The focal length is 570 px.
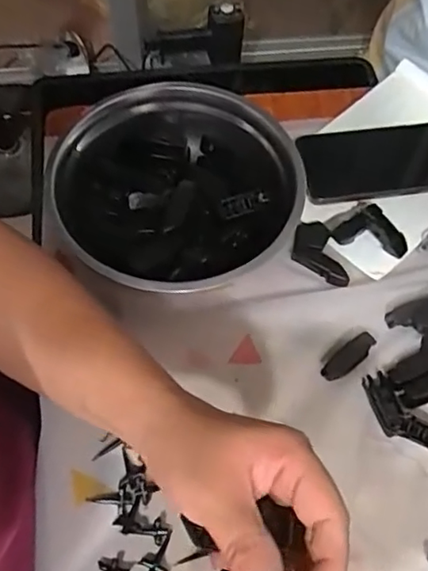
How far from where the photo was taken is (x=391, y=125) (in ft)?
1.819

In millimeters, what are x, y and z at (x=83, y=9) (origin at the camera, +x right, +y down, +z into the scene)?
(-336, -713, 1509)

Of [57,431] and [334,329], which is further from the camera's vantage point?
[334,329]

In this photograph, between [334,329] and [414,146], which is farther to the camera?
[414,146]

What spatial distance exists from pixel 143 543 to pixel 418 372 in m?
0.241

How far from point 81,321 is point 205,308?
0.517 ft

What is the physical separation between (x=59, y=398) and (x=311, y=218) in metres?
0.282

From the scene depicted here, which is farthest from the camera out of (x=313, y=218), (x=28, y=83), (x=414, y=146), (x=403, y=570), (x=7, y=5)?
(x=7, y=5)

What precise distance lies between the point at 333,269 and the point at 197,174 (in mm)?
141

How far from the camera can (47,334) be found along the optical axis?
1.070 feet

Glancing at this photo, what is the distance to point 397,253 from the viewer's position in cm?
49.5

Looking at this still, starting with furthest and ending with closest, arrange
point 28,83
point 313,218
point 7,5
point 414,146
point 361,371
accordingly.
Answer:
point 7,5, point 28,83, point 414,146, point 313,218, point 361,371

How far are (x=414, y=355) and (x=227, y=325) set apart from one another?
15.1cm

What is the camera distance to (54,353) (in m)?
0.321

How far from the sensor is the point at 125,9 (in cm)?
122.5

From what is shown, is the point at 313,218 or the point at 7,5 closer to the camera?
the point at 313,218

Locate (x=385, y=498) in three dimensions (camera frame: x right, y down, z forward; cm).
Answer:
(12.6, 15.6, 41.4)

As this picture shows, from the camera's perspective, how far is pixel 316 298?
48.0 centimetres

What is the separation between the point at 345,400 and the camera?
0.446 m

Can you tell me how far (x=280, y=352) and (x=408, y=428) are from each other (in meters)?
0.114

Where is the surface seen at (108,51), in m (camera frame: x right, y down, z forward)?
(-0.240, -0.535, 1.332)

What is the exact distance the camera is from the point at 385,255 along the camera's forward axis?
50.1 cm

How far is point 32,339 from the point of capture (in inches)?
12.94
